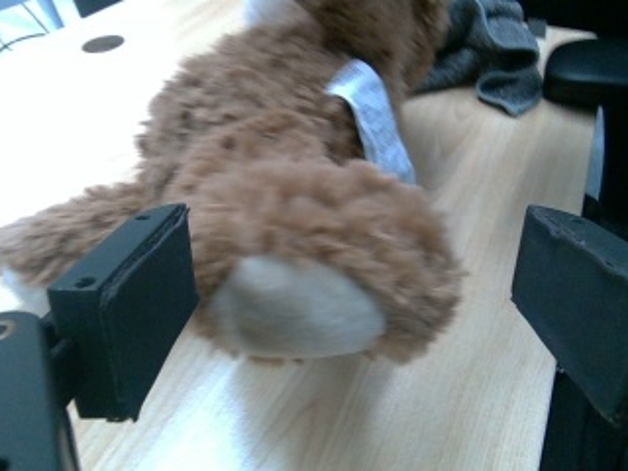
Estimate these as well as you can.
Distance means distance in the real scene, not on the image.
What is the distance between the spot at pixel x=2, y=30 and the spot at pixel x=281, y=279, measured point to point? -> My estimate is 2.47 m.
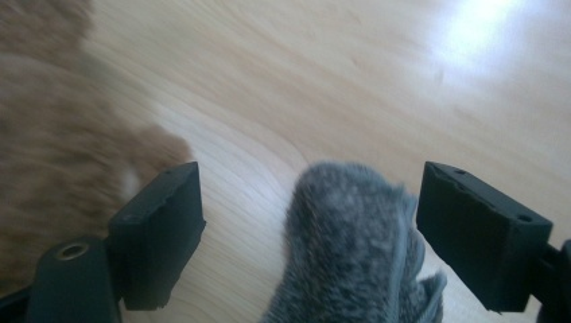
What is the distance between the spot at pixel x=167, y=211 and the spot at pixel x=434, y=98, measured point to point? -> My estimate is 0.23 m.
